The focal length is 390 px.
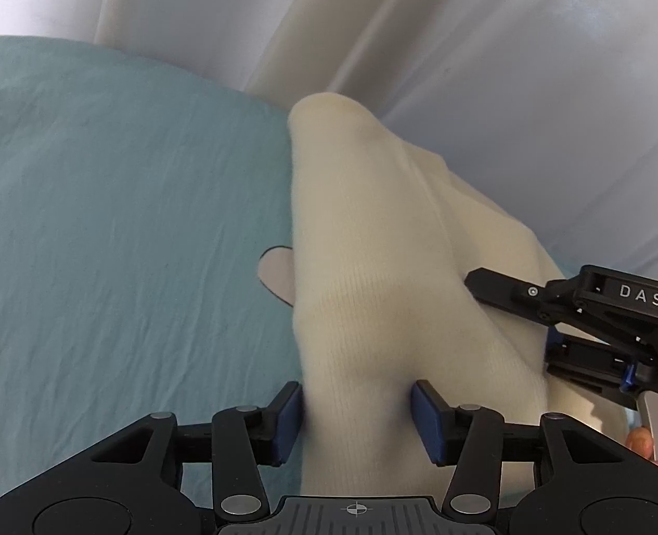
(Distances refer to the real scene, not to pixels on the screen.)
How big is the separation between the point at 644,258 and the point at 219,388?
0.74m

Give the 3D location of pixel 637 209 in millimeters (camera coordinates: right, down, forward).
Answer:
(480, -102, 467)

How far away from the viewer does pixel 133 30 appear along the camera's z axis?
280 millimetres

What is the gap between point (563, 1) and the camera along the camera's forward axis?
26.9cm

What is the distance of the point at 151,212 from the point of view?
0.19 metres

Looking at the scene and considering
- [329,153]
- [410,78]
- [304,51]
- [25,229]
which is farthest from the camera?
[410,78]

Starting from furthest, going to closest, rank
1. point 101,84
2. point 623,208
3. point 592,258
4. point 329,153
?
point 592,258 > point 623,208 > point 101,84 > point 329,153

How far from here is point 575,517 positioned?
4.6 centimetres

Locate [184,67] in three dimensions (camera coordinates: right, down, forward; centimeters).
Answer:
(-13.8, -19.0, 31.8)

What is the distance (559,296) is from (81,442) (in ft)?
0.68

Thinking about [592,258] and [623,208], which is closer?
[623,208]

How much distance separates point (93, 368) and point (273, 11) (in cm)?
30.6

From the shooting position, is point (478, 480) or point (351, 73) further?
point (351, 73)

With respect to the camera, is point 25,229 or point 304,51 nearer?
point 25,229

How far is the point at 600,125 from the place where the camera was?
38.0 centimetres

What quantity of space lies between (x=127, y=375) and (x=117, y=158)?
0.14 metres

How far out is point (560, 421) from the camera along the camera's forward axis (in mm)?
80

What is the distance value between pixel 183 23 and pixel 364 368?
33.0cm

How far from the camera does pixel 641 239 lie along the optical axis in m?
0.51

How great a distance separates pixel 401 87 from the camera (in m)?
0.36

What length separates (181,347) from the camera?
157 millimetres

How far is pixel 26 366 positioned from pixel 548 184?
564mm

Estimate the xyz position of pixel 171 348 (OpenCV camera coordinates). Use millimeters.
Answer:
(-68, 33, 155)
